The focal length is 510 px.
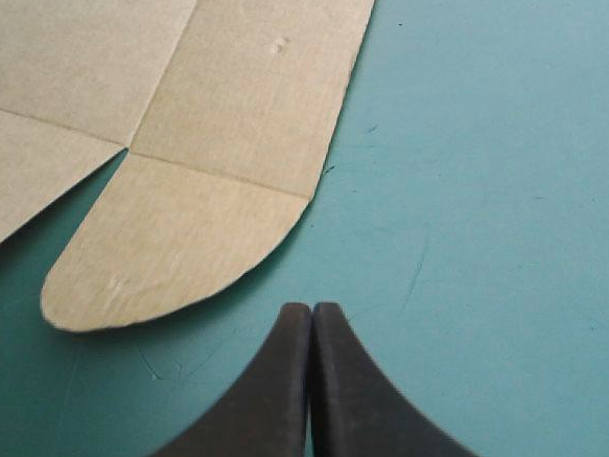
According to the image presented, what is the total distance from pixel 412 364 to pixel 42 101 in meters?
0.23

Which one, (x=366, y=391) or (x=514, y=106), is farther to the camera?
(x=514, y=106)

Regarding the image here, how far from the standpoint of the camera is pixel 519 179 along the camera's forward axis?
25.8cm

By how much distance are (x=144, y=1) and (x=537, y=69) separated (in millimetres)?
230

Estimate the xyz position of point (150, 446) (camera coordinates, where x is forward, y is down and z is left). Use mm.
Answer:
(212, 86, 61)

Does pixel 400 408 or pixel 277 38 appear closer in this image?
pixel 400 408

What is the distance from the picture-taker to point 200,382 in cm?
22.1

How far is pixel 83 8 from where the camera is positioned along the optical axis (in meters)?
0.30

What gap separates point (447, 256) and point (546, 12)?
0.556 feet

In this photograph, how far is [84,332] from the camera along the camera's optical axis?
229mm

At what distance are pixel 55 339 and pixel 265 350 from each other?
0.17m

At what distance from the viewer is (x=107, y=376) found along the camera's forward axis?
0.730 ft

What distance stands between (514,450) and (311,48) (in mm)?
220

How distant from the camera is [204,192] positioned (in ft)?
0.83

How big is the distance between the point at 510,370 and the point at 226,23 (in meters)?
0.23

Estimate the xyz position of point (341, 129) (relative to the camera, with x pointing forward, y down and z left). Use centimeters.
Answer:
(27.0, -5.3, -1.9)

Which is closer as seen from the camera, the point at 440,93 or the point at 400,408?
the point at 400,408

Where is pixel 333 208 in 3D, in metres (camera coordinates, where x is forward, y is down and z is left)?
(0.252, -0.010, -0.014)

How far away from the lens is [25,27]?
29.5cm

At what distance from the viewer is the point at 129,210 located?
0.25m

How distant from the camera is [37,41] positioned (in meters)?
0.29
